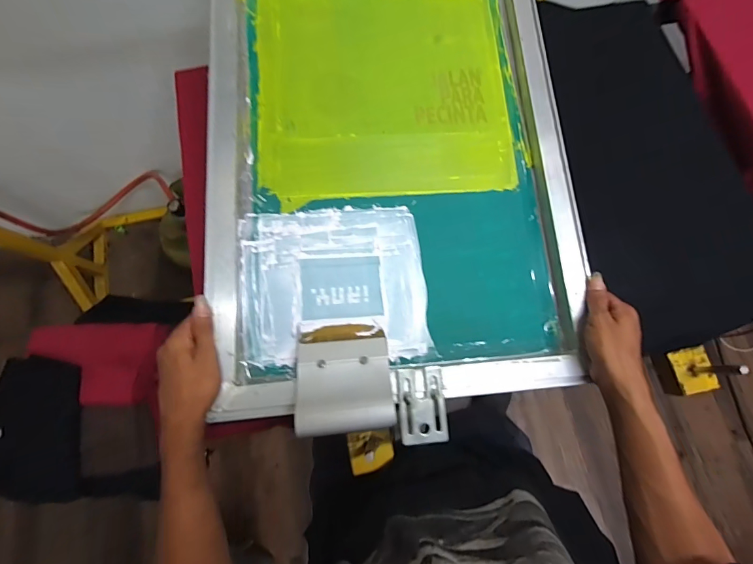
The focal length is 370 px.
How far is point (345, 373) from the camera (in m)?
0.40
